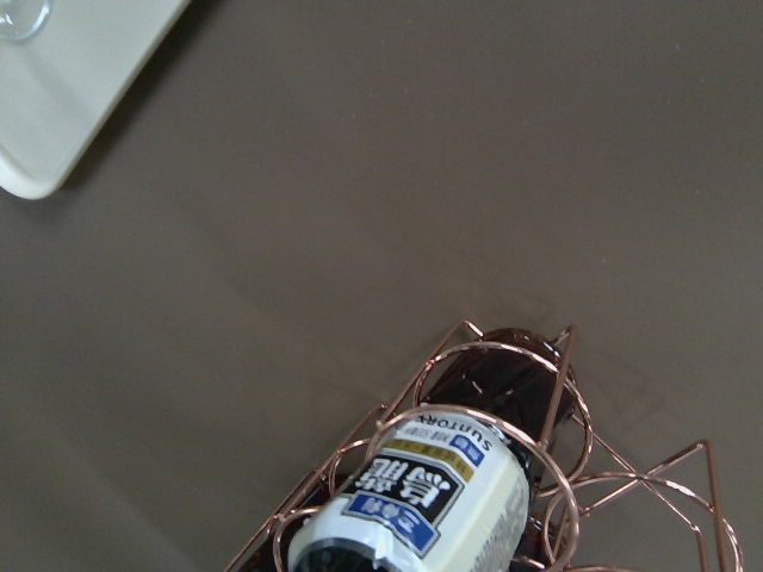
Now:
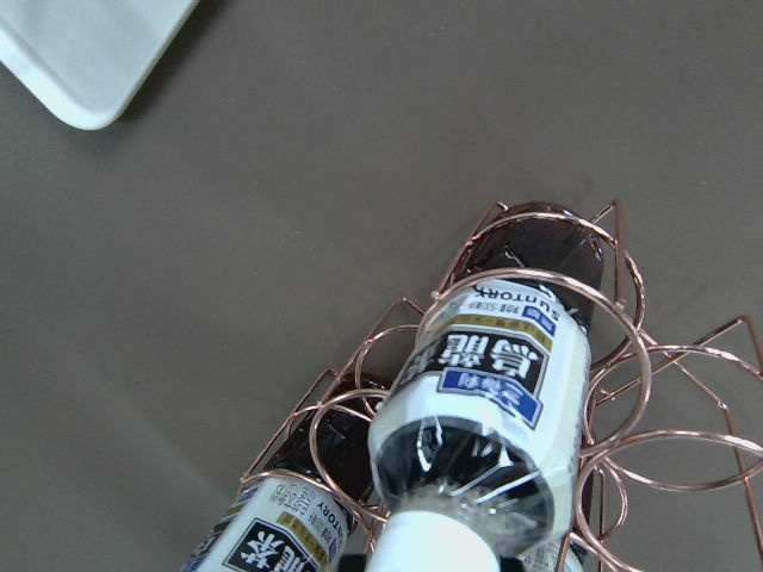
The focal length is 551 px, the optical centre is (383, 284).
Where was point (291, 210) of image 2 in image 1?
[222, 276]
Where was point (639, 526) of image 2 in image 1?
out of view
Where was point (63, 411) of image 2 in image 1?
[15, 463]
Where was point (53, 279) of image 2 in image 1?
[3, 335]
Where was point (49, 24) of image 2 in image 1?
out of view
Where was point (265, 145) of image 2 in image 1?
[196, 216]
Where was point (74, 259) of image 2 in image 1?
[22, 316]
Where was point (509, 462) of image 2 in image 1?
out of view
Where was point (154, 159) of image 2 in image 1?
[94, 225]
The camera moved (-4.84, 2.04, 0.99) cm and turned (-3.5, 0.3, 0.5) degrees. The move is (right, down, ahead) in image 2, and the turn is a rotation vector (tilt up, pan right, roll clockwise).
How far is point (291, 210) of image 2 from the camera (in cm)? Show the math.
Match in image 1: (222, 276)
Lens distortion: small
With the camera's turn undone = (222, 276) rotated by (3.5, -0.3, -0.5) degrees = (218, 244)
Shift in x = 218 − 291 = -73 px
Pixels from centre = 218 − 383 = -165 px
Depth = (focal length × move right − pixels from centre × move ahead) ÷ shift = (551 × (-4.84) − (-165) × 0.99) ÷ (-73) = (-2666.84 − (-163.35)) ÷ (-73) = -2503.49 ÷ (-73) = 34.3 cm
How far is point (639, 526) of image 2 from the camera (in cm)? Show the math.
Match in image 1: out of view, so can't triangulate
Estimated depth ≈ 39.5 cm
